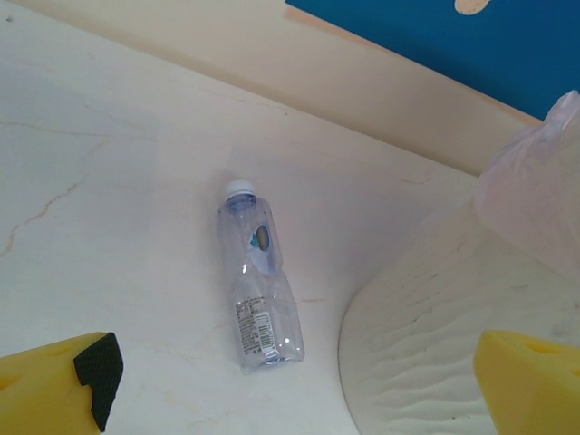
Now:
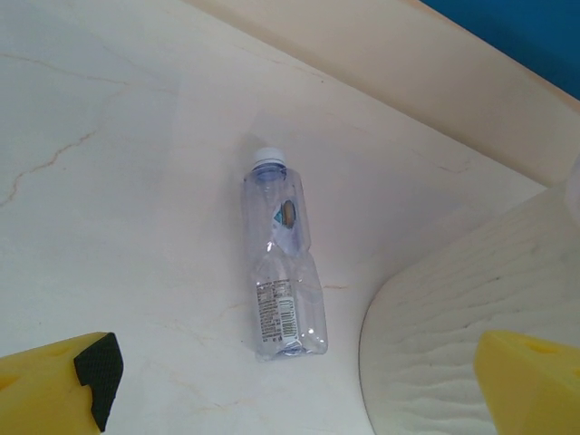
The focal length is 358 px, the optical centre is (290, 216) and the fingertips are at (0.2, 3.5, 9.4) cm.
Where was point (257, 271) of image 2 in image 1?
[236, 292]
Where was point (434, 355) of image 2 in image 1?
[394, 350]
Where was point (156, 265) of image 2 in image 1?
[145, 295]
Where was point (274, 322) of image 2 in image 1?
[253, 335]
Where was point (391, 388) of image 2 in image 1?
[366, 385]
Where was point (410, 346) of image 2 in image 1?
[377, 345]
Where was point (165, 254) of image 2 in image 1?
[152, 285]
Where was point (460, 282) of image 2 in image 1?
[410, 283]
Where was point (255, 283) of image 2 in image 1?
[234, 303]
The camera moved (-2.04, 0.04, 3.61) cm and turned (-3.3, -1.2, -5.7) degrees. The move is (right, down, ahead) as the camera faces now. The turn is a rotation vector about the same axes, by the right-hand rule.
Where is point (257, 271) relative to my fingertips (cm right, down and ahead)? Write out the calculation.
In image 1: (236, 292)
Lens distortion: small
Without the rotation = (236, 292) rotated by (3.3, 1.2, 5.7) degrees = (238, 265)
Parallax in x = 238 − 257 = -19 px
Pixels from centre = 238 − 290 = -52 px
Depth = (focal length × move right − pixels from centre × move ahead) / parallax = (358 × (-2.04) − (-52) × 3.61) / (-19) = (-730.32 − (-187.72)) / (-19) = -542.6 / (-19) = 28.6 cm
Right of the camera = (x − centre x) × depth / focal length = (257 − 290) × 28.6 / 358 = -2.6 cm
Down from the camera = (y − centre y) × depth / focal length = (271 − 216) × 28.6 / 358 = 4.4 cm
Offset = (right, down, depth) − fingertips = (-2.6, 4.4, 28.6) − (0.2, 3.5, 9.4) = (-2.8, 0.9, 19.2) cm
Is that point where the fingertips would close? no
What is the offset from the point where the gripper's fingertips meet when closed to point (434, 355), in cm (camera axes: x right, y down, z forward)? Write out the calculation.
In image 1: (394, 350)
Lens distortion: small
Without the rotation = (394, 350) rotated by (3.3, 1.2, 5.7) degrees = (387, 338)
Parallax in x = 387 − 434 = -47 px
Pixels from centre = 387 − 290 = 97 px
Depth = (focal length × move right − pixels from centre × move ahead) / parallax = (358 × (-2.04) − 97 × 3.61) / (-47) = (-730.32 − 350.17) / (-47) = -1080.49 / (-47) = 23.0 cm
Right of the camera ≈ 9.4 cm
Down from the camera ≈ 9.0 cm
Offset = (right, down, depth) − fingertips = (9.4, 9.0, 23.0) − (0.2, 3.5, 9.4) = (9.2, 5.5, 13.6) cm
Is that point where the fingertips would close? no
